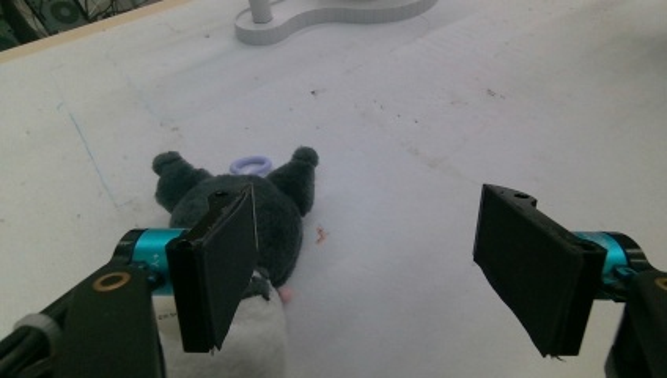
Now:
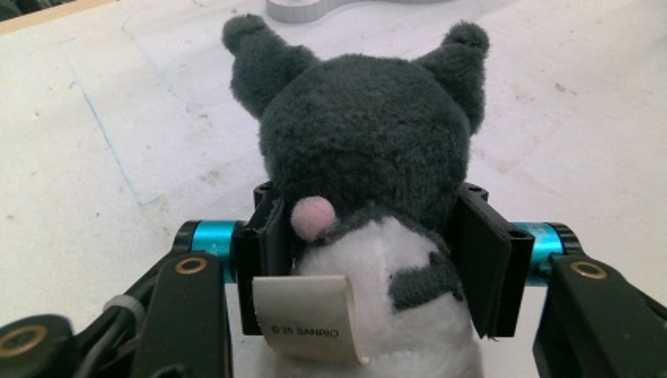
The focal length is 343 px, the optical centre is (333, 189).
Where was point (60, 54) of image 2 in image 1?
[50, 79]
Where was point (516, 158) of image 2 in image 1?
[446, 155]
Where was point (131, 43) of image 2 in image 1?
[113, 67]
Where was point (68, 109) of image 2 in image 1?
[55, 127]
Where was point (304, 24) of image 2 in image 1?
[268, 45]
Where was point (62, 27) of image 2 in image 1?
[52, 56]
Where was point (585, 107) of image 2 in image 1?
[511, 109]
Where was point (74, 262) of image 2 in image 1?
[57, 255]
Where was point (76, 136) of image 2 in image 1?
[61, 150]
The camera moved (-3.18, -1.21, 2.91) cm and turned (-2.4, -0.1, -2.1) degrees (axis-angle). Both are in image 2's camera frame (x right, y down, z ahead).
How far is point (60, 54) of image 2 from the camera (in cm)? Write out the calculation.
In image 1: (50, 79)
Lens distortion: small
Without the rotation = (50, 79) rotated by (2.4, 0.1, 2.1) degrees = (51, 53)
Parallax in x = 51 - 60 = -9 px, too small to triangulate
Depth ≈ 28.1 cm
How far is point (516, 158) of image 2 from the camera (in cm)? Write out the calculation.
In image 1: (446, 155)
Lens distortion: small
Without the rotation = (446, 155) rotated by (2.4, 0.1, 2.1) degrees = (449, 145)
Parallax in x = 449 - 516 = -67 px
Pixels from centre = 449 - 333 = 116 px
Depth = (focal length * move right - pixels from centre * move ahead) / parallax = (343 * (-3.18) - 116 * 2.91) / (-67) = (-1090.74 - 337.56) / (-67) = -1428.3 / (-67) = 21.3 cm
